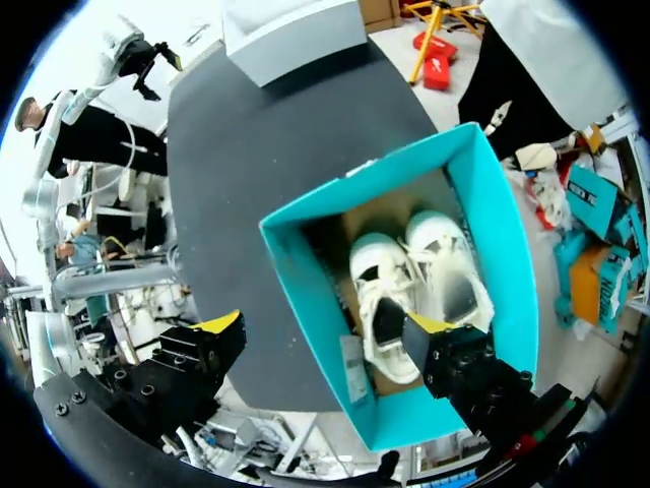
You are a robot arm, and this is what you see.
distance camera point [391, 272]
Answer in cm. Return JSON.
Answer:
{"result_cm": 28.3}
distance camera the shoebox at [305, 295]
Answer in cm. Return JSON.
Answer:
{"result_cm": 27.2}
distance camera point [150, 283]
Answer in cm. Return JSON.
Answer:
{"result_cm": 94.6}
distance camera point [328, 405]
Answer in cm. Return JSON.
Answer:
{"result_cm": 39.8}
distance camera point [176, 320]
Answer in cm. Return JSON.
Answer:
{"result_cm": 97.7}
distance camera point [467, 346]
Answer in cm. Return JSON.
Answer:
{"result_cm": 6.3}
